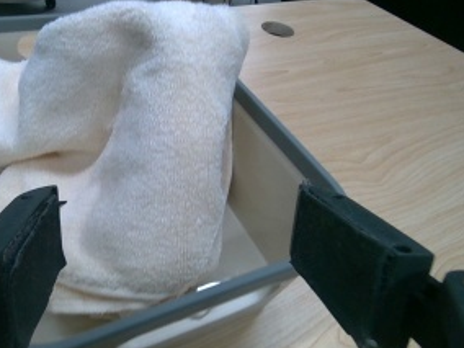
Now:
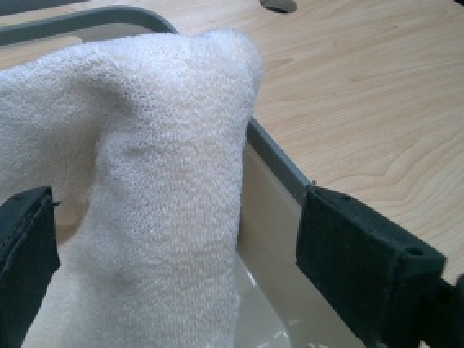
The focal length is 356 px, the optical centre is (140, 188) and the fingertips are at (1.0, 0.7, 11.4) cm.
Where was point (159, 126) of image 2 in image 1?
[170, 52]
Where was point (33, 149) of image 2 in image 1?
[77, 75]
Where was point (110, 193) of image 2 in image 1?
[131, 106]
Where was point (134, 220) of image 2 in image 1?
[149, 120]
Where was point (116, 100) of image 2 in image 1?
[141, 38]
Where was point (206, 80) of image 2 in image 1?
[205, 29]
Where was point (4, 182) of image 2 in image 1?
[51, 103]
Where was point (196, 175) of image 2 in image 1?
[195, 88]
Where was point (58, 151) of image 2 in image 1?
[94, 78]
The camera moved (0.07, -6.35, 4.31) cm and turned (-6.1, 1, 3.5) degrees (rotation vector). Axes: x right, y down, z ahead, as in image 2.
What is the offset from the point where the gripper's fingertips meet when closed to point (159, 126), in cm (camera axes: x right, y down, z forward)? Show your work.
Match in image 1: (170, 52)
Lens distortion: small
With the camera's turn undone = (170, 52) rotated by (6.1, -1, -3.5) degrees = (155, 5)
Disparity in y = 5 − 126 = -121 px
Pixels from centre = 5 − 188 = -183 px
Depth = (focal length × move down − pixels from centre × move ahead) ÷ disparity = (356 × (-6.35) − (-183) × 4.31) ÷ (-121) = (-2260.6 − (-788.73)) ÷ (-121) = -1471.87 ÷ (-121) = 12.2 cm
Right of the camera = (x − centre x) × depth ÷ focal length = (159 − 140) × 12.2 ÷ 356 = 0.7 cm
Down from the camera = (y − centre y) × depth ÷ focal length = (126 − 188) × 12.2 ÷ 356 = -2.1 cm
Offset = (right, down, depth) − fingertips = (0.7, -2.1, 12.2) − (1.0, 0.7, 11.4) = (-0.3, -2.8, 0.8) cm
Between the fingers? no
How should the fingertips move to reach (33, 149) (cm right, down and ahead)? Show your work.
Match in image 1: (77, 75)
Lens distortion: small
With the camera's turn undone = (77, 75) rotated by (6.1, -1, -3.5) degrees = (60, 36)
Disparity in y = 36 − 149 = -113 px
Pixels from centre = 36 − 188 = -152 px
Depth = (focal length × move down − pixels from centre × move ahead) ÷ disparity = (356 × (-6.35) − (-152) × 4.31) ÷ (-113) = (-2260.6 − (-655.12)) ÷ (-113) = -1605.48 ÷ (-113) = 14.2 cm
Right of the camera = (x − centre x) × depth ÷ focal length = (33 − 140) × 14.2 ÷ 356 = -4.3 cm
Down from the camera = (y − centre y) × depth ÷ focal length = (149 − 188) × 14.2 ÷ 356 = -1.6 cm
Offset = (right, down, depth) − fingertips = (-4.3, -1.6, 14.2) − (1.0, 0.7, 11.4) = (-5.3, -2.3, 2.8) cm
Between the fingers? no
